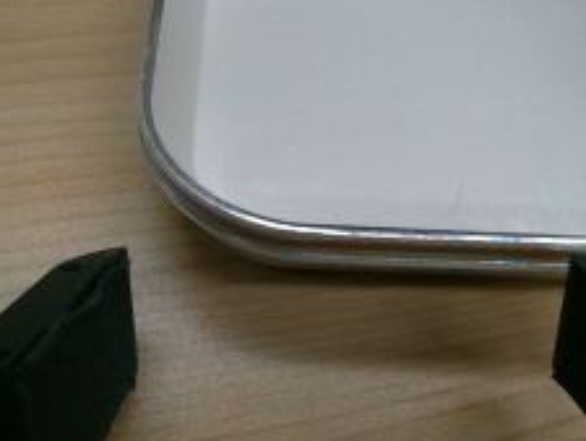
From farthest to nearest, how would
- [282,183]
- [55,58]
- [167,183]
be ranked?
[55,58]
[282,183]
[167,183]

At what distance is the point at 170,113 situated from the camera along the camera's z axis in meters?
0.119

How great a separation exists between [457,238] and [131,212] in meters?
0.066

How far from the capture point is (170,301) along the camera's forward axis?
109 mm

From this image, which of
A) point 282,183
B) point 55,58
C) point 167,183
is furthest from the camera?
point 55,58

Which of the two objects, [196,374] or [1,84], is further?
[1,84]

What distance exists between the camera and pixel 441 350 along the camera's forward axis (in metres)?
0.110

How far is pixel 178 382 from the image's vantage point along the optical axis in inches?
3.95

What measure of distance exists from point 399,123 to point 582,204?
45mm

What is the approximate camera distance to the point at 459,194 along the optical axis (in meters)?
0.124

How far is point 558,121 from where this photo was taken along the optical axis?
141 mm

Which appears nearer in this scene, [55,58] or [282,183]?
[282,183]

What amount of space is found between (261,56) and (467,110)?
0.171ft

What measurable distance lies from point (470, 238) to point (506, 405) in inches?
1.41

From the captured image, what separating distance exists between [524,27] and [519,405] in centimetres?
10.8

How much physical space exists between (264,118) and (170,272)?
0.041m

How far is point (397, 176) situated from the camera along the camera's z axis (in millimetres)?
125

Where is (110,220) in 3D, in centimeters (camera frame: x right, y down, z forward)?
(-3.8, 0.0, 11.8)

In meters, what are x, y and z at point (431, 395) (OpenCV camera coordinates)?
(0.026, 0.033, 0.105)

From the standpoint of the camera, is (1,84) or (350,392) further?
(1,84)

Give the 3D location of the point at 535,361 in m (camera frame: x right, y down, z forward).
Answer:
(0.049, 0.028, 0.112)

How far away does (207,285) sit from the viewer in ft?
0.367

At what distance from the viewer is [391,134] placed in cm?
13.2
